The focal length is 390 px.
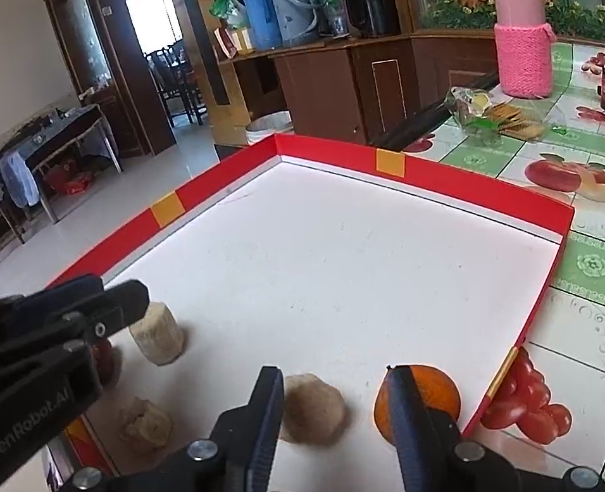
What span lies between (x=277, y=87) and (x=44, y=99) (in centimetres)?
361.0

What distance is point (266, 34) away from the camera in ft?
5.16

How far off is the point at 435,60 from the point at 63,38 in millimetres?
4483

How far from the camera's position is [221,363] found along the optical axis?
18.8 cm

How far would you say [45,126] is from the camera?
11.007 feet

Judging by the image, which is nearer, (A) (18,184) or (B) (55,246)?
(B) (55,246)

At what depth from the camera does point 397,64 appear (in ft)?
4.49

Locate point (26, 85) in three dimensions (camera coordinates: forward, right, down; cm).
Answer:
(356.7, -336.9, -201.3)

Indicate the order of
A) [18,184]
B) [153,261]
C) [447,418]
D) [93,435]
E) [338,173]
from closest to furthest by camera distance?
[447,418]
[93,435]
[153,261]
[338,173]
[18,184]

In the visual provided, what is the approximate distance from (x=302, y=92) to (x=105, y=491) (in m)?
1.72

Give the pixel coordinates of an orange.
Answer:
[425,399]

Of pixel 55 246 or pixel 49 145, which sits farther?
pixel 49 145

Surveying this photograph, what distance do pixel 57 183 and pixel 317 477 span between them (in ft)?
14.04

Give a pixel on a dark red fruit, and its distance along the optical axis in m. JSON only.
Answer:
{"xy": [105, 360], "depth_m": 0.192}

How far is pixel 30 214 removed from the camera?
3261 millimetres

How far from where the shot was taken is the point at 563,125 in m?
0.34

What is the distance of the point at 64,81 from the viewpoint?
12.847 feet

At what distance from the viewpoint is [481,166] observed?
1.003ft

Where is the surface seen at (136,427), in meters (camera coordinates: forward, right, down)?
(0.148, -0.075, 0.078)
